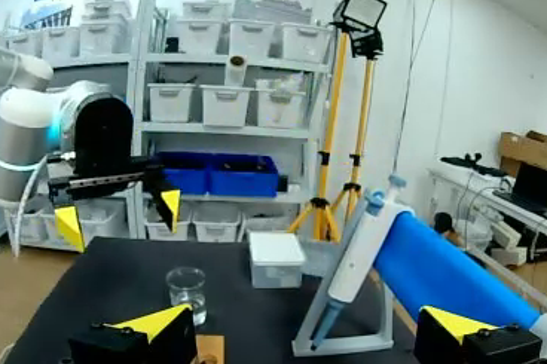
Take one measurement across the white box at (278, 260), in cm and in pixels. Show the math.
Physical size: about 10.8 cm
Endpoints: (250, 260), (305, 260)
Apparent size = 305 - 250 = 55 px
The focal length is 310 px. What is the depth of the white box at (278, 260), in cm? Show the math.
Depth = focal length * physical size / apparent size = 310 * 10.8 / 55 = 60.9 cm
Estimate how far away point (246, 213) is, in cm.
227.0
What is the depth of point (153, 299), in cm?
51.8
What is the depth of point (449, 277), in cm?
21.7
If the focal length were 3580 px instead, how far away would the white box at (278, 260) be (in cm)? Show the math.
Depth = focal length * physical size / apparent size = 3580 * 10.8 / 55 = 703.0 cm
